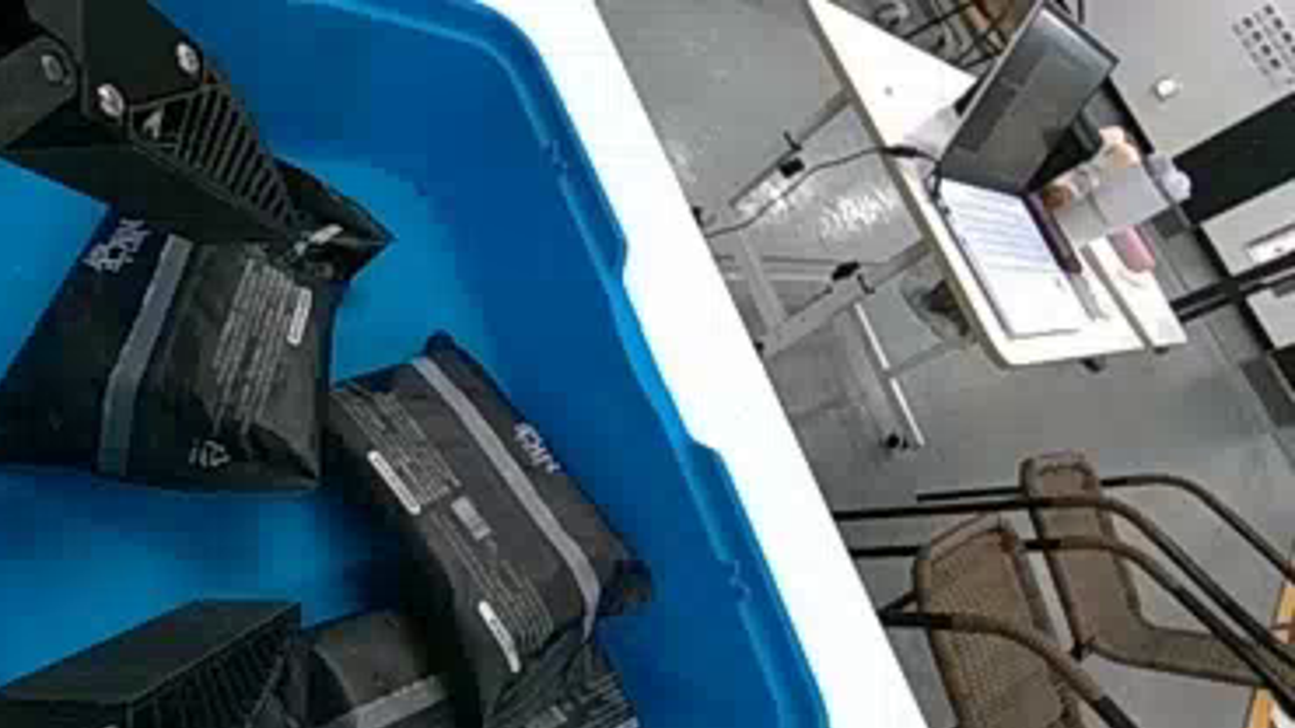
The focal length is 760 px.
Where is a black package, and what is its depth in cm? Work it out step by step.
Position in the image: (523, 568)
Endpoints: (410, 366), (565, 664)
Size in the image = sqrt((565 - 410)^2 + (664 - 366)^2) = 336 px
Physical size ≈ 11.5 cm
Distance from the camera = focal length * physical size / size in the image = 760 * 11.5 / 336 = 26.0 cm
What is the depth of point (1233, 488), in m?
4.66
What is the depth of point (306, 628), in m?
0.24
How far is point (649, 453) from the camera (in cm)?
28.7
